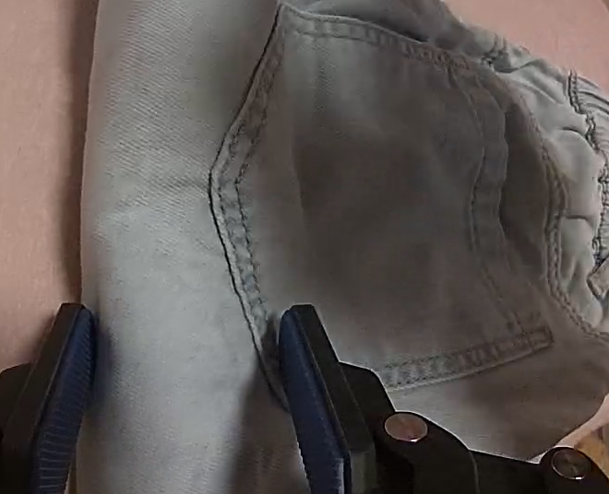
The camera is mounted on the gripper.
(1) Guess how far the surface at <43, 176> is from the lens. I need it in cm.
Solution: 12.5 cm.
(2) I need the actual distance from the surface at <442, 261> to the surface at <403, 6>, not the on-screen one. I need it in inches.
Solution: 3.1 in.
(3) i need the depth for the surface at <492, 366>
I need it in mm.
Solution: 163 mm.
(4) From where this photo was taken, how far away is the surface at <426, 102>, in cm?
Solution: 16.4 cm.
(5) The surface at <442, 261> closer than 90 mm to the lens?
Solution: No.
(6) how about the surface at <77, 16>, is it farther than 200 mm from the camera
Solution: No.
